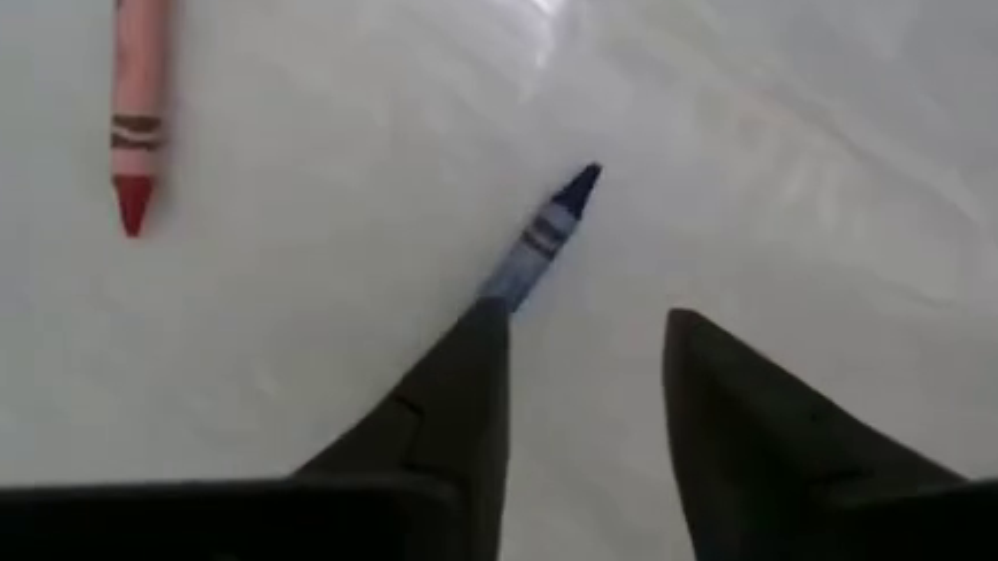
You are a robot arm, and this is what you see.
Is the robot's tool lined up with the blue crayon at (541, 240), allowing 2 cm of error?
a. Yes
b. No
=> a. Yes
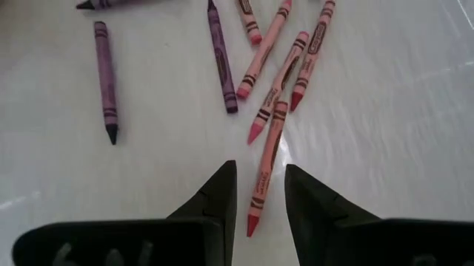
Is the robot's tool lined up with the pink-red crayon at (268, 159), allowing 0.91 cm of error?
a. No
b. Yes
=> a. No
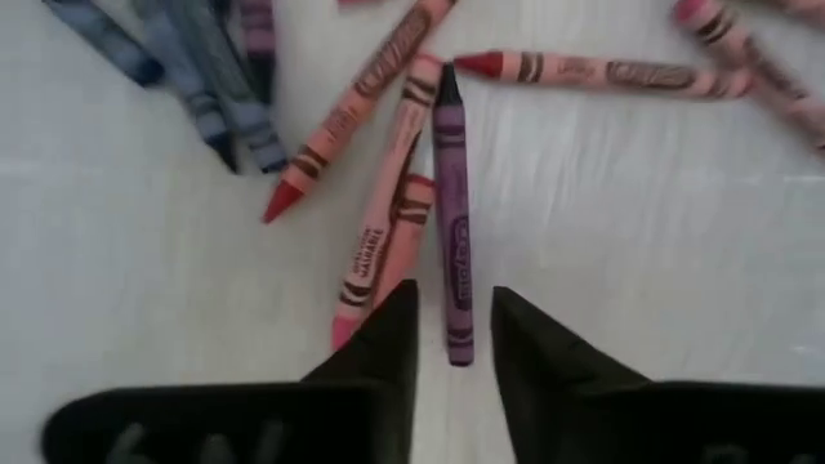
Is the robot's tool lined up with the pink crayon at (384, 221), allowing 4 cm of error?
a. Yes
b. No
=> a. Yes
